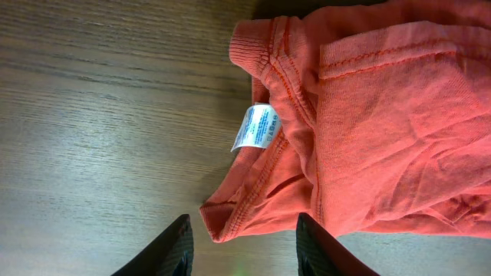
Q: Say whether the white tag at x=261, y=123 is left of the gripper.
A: no
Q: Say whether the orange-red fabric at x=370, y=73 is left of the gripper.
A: no
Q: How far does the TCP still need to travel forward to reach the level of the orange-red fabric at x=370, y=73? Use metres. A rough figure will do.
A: Roughly 0.04 metres ahead of the tips.
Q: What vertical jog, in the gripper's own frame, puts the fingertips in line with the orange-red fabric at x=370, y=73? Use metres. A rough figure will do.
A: The gripper should go 0.05 metres up.
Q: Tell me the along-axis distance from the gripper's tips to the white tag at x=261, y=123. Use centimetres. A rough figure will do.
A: The white tag at x=261, y=123: 7 centimetres.
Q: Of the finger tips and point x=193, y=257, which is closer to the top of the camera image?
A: The finger tips are nearer the top of the camera image than point x=193, y=257.
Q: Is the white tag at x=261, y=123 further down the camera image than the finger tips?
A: No.
